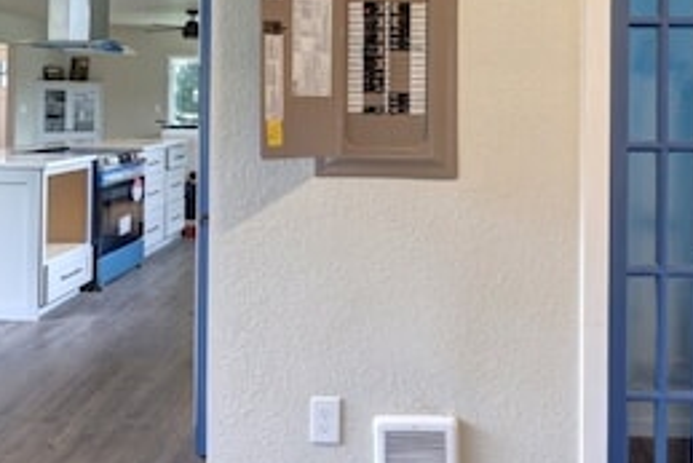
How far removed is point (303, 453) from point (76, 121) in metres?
7.52

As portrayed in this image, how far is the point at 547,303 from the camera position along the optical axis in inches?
80.4

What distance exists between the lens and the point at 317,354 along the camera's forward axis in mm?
2110

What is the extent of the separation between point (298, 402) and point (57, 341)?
264 cm

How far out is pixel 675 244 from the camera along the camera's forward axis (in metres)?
2.06

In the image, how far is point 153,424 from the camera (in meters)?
3.26

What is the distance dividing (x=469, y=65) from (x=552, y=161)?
35 cm

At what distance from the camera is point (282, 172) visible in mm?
2037

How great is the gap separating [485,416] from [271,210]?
0.82 meters

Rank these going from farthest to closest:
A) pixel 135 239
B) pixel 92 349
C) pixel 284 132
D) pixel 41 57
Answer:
pixel 41 57
pixel 135 239
pixel 92 349
pixel 284 132

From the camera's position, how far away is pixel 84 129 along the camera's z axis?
8.87 meters

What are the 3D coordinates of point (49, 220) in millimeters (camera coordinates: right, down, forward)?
(-2026, -108, 5094)

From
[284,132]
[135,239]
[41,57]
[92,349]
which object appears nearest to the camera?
[284,132]

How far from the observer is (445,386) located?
2102mm

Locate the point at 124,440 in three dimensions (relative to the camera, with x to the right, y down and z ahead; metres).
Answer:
(-0.88, 0.80, 3.11)

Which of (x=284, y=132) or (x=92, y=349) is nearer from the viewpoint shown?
(x=284, y=132)

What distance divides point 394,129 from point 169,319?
10.2 ft

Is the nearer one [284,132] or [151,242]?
[284,132]

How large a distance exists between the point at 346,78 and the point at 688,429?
54.6 inches

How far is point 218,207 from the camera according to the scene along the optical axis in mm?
2064

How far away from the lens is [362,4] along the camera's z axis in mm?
1919

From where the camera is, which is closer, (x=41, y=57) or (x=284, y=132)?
(x=284, y=132)

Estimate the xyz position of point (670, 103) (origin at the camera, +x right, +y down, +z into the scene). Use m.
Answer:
(0.91, -0.37, 1.98)
